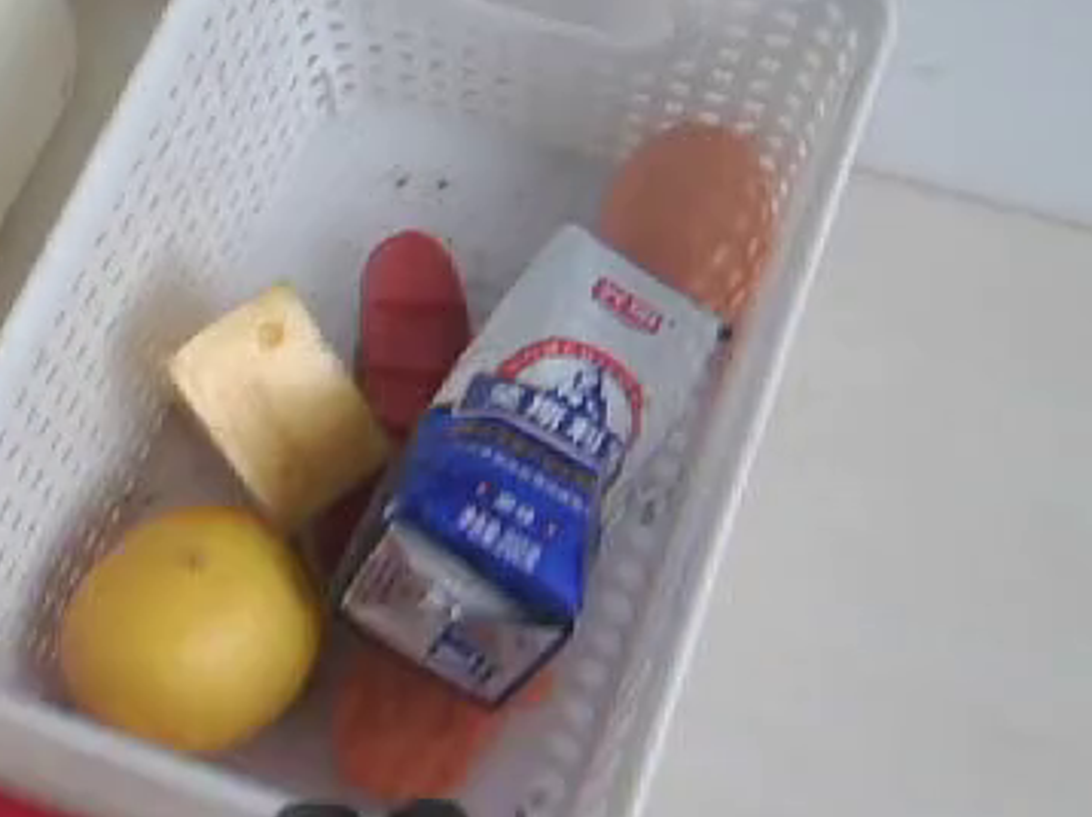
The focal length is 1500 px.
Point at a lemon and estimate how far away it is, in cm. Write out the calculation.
Location: (190, 632)
Edges: (109, 552), (275, 718)
Apparent size = √((275 - 109)² + (718 - 552)²) = 235 px
Actual size ≈ 5.0 cm
Distance from the camera = focal length × actual size / apparent size = 1500 × 5.0 / 235 = 31.9 cm
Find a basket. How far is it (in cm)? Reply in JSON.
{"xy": [407, 44], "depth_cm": 38.3}
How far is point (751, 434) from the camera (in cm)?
27.7
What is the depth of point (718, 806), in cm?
33.7
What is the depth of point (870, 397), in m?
0.368
